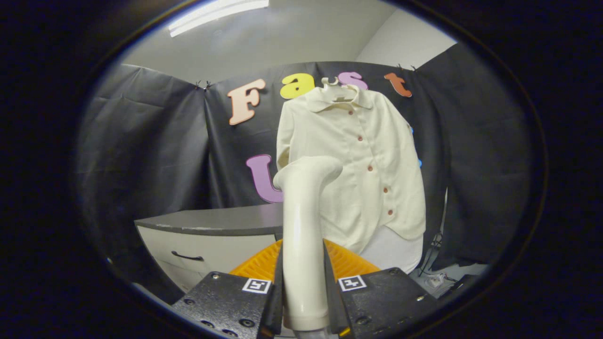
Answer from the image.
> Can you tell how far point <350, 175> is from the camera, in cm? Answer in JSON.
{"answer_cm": 39.8}
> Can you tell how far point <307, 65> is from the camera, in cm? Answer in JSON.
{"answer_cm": 80.5}
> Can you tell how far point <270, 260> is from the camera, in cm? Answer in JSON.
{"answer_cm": 10.0}
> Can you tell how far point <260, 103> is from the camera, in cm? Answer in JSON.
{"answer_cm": 78.6}
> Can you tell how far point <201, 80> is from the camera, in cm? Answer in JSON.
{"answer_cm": 75.6}
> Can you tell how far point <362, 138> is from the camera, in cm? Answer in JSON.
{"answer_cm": 41.1}
